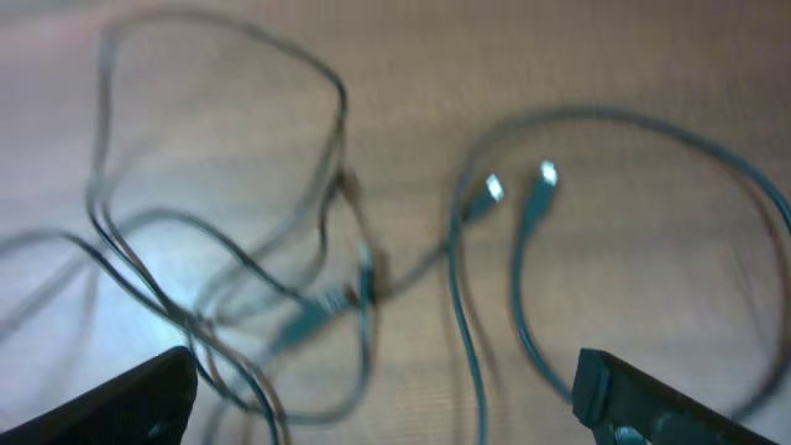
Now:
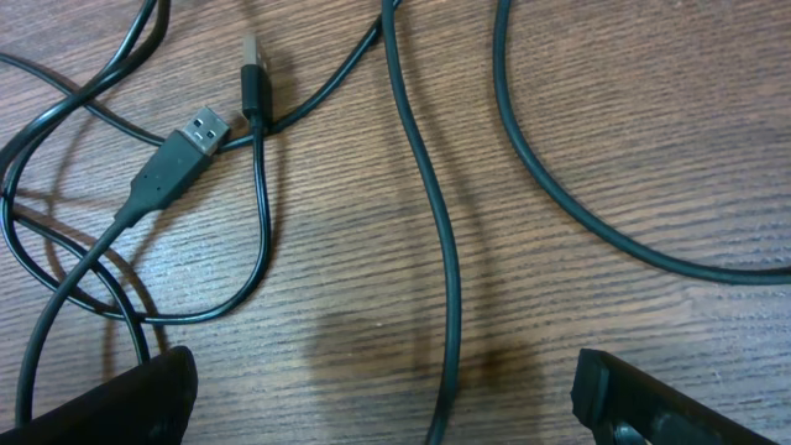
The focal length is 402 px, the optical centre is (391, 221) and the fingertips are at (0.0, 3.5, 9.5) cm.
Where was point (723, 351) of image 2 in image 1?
out of view
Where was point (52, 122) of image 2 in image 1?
[229, 278]
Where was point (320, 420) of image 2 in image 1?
out of view
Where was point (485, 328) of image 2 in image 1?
out of view
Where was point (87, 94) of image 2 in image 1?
[251, 260]
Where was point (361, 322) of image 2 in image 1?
[420, 435]
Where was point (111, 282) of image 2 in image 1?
[256, 388]
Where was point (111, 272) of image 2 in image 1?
[257, 382]
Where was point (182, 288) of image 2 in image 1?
[303, 400]
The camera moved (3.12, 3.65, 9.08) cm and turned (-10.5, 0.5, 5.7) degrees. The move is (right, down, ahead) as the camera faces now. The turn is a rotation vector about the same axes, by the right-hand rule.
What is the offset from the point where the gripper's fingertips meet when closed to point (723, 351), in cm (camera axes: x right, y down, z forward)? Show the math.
Match in image 1: out of view, so can't triangulate
Estimated depth ≈ 10.5 cm
Right of the camera = (x - centre x) * depth / focal length = (723 - 391) * 10.5 / 402 = 8.7 cm
Down from the camera = (y - centre y) * depth / focal length = (351 - 221) * 10.5 / 402 = 3.4 cm
Offset = (right, down, depth) - fingertips = (8.7, 3.4, 10.5) - (0.0, 3.5, 9.5) = (8.7, -0.1, 1.0) cm
Is that point where the fingertips would close? no
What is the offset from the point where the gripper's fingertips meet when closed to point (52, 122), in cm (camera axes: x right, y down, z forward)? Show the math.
Match in image 1: (229, 278)
Lens distortion: small
Without the rotation = (229, 278) rotated by (10.5, -0.5, -5.7) degrees = (230, 220)
Parallax in x = 230 - 52 = 178 px
Pixels from centre = 230 - 391 = -161 px
Depth = (focal length * move right - pixels from centre * move ahead) / parallax = (402 * 3.12 - (-161) * 9.08) / 178 = (1254.24 - (-1461.88)) / 178 = 2716.12 / 178 = 15.3 cm
Right of the camera ≈ -13.1 cm
Down from the camera ≈ -3.8 cm
Offset = (right, down, depth) - fingertips = (-13.1, -3.8, 15.3) - (0.0, 3.5, 9.5) = (-13.1, -7.3, 5.8) cm
Is that point where the fingertips would close? no
